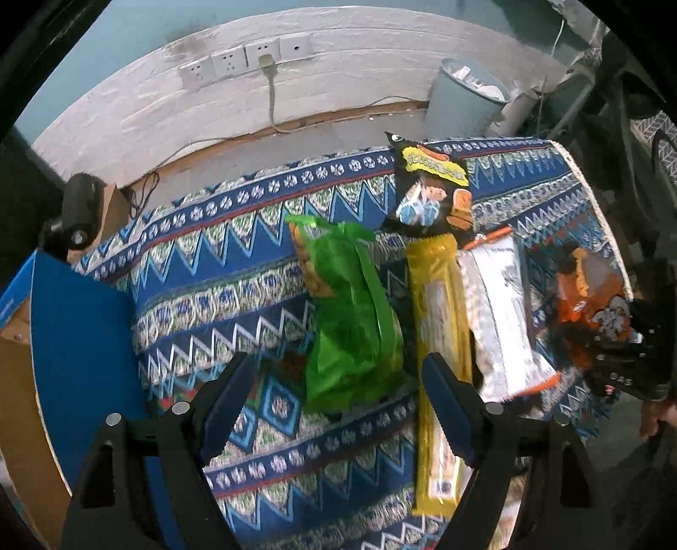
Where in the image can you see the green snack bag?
(351, 322)

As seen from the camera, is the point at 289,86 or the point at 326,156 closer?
the point at 326,156

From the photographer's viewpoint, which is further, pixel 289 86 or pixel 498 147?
pixel 289 86

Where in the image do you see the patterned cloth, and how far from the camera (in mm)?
(237, 292), 186 mm

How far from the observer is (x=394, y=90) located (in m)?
0.678

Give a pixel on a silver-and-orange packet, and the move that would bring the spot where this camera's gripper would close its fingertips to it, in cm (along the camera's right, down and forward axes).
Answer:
[504, 313], offset (11.8, -1.5, 2.4)

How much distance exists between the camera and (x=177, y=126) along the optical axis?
52.9 centimetres

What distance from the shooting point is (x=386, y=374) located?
0.151 metres

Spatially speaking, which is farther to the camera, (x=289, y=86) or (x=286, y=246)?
(x=289, y=86)

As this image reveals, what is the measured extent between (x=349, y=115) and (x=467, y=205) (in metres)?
0.749

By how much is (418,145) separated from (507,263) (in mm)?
125

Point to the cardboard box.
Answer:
(81,347)

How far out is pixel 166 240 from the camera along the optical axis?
7.14 inches

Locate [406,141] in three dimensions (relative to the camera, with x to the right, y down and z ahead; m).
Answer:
(0.061, -0.126, 0.197)

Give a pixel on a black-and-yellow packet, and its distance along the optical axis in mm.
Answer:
[432, 191], 181 mm

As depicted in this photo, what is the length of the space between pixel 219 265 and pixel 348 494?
204 mm

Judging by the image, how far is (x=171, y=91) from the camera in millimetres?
416

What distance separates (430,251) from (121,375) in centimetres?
26.1

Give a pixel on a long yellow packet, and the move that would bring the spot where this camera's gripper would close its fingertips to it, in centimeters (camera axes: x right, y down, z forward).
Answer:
[440,339], offset (6.9, 0.1, 2.9)

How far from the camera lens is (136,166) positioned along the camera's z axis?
56.6 centimetres

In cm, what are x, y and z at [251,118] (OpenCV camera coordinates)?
(-25.3, -49.7, 62.7)

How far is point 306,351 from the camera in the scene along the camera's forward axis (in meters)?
0.184

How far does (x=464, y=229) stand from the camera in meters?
0.199
